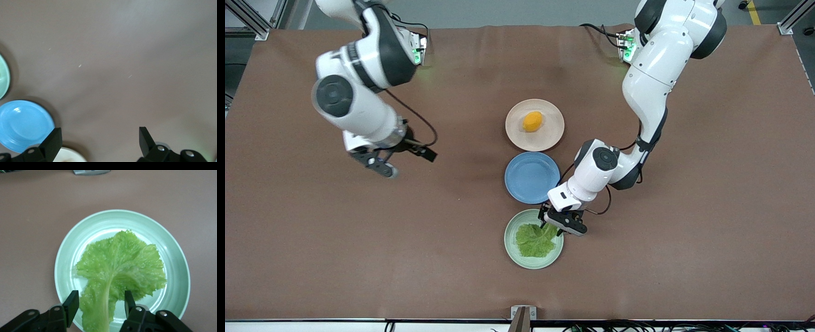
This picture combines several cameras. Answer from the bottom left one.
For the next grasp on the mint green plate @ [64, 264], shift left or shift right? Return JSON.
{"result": "left"}
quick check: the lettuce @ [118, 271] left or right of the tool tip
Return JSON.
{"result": "right"}
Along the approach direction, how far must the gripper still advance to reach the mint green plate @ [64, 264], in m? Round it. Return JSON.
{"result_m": 0.02}
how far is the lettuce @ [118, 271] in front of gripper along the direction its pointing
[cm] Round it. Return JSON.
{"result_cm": 3}
